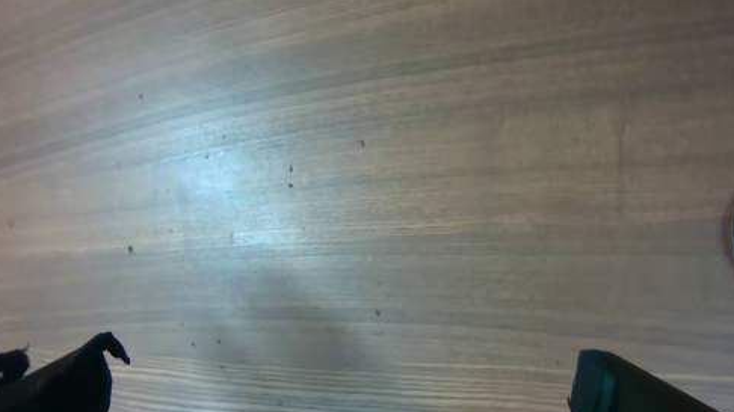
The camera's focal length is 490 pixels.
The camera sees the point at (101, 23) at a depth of 596 millimeters.
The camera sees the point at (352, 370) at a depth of 476 millimeters.
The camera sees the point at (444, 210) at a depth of 453 millimeters.
